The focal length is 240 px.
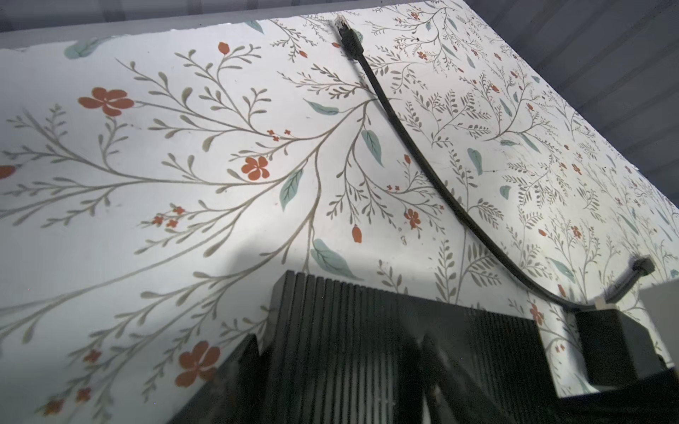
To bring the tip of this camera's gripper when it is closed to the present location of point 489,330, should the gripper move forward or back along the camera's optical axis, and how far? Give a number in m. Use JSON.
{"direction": "forward", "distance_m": 0.022}

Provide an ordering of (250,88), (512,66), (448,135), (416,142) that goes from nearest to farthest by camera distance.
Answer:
1. (250,88)
2. (416,142)
3. (448,135)
4. (512,66)

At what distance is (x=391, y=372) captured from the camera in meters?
0.090

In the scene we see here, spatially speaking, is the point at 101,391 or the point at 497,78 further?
the point at 497,78

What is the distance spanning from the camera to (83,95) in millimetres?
116

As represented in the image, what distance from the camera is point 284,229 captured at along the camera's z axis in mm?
127

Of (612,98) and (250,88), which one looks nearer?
(250,88)

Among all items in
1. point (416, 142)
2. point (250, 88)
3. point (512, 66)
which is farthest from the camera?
point (512, 66)

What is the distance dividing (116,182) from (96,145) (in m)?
0.020

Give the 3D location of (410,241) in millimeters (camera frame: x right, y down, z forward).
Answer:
(46, 18, 157)

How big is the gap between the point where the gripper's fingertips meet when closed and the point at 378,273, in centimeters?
5.2

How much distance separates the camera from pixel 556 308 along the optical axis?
0.607ft

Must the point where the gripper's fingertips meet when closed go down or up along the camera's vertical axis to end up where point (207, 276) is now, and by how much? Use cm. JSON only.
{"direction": "up", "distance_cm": 2.4}

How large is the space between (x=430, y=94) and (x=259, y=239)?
0.232 meters

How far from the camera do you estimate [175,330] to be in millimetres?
92

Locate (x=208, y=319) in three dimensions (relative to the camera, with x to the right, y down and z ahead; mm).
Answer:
(-54, 41, 98)

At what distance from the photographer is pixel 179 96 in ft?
0.446

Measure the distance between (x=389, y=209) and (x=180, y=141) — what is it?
0.417 ft

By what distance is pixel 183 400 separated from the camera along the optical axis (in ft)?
0.279

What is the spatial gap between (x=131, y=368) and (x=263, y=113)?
5.26 inches

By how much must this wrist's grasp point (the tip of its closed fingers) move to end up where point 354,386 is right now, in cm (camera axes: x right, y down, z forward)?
(0.6, 0.6, -1.0)

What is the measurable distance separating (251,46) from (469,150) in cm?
21.1

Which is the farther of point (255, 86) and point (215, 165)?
point (255, 86)

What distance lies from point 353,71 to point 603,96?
53.8cm

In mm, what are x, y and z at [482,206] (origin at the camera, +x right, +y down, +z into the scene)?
(123, -4, 204)

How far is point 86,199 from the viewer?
99mm

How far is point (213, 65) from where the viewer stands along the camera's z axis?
0.155 meters
